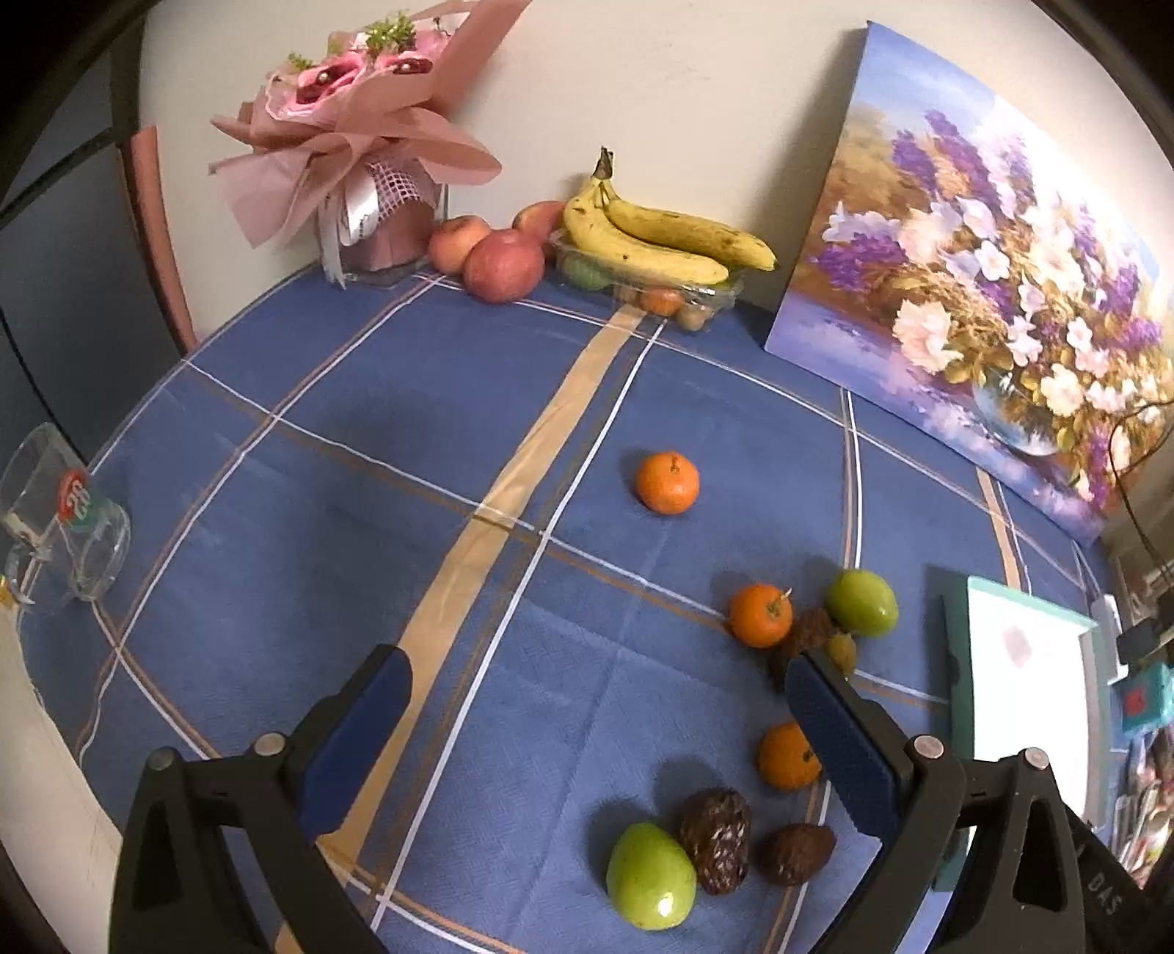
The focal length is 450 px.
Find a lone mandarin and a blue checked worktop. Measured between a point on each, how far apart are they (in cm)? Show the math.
Lone mandarin: pixel (666, 481), depth ≈ 26.2 cm
Blue checked worktop: pixel (309, 470), depth ≈ 26.1 cm
Difference in the image plane ≈ 23.6 cm
Depth difference = 26.2 − 26.1 = 0.1 cm
Total distance = √(difference in the image plane² + depth difference²) = √(23.6² + 0.1²) = 23.6 cm
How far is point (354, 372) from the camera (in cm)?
31.8
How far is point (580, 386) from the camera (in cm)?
33.5
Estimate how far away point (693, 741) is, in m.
0.205
